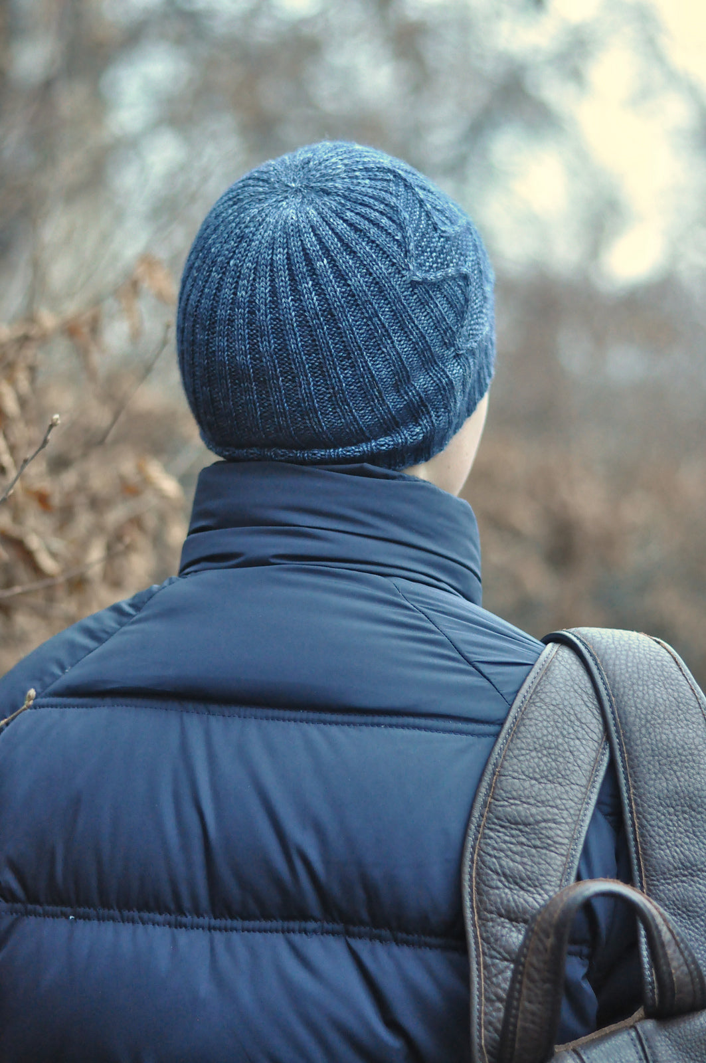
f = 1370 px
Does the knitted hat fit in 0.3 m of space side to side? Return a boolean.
True

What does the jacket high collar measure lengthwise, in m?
0.187

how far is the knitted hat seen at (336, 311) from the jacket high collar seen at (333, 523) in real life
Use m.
0.137

